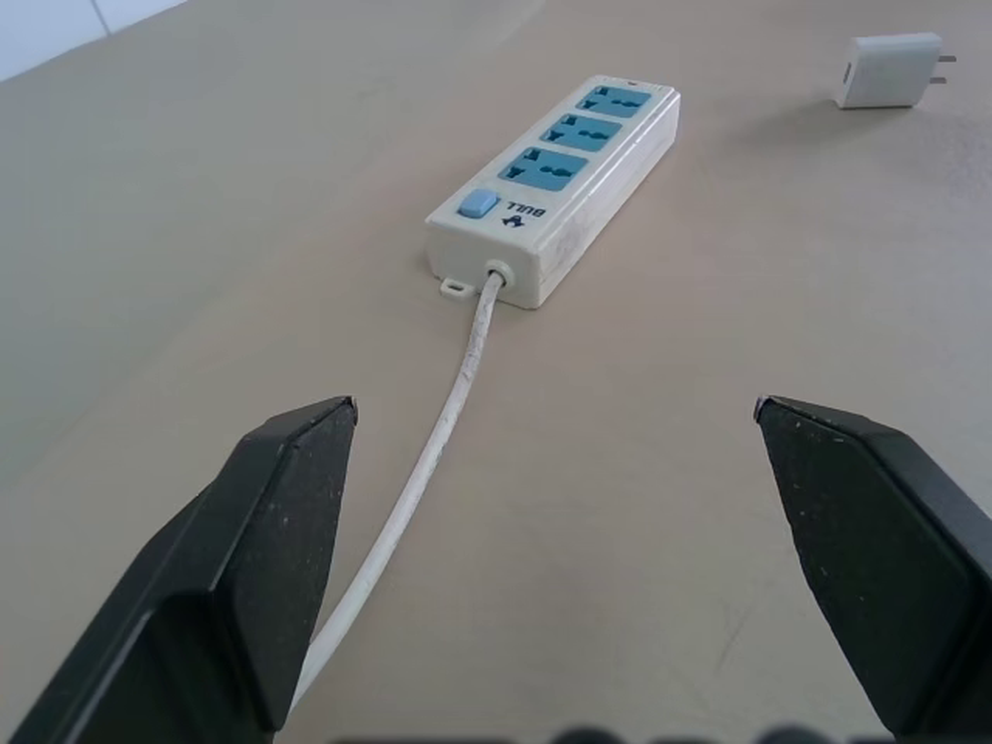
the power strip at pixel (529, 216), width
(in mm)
Probably around 60mm.
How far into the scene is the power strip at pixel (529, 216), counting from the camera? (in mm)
It's 249mm away.
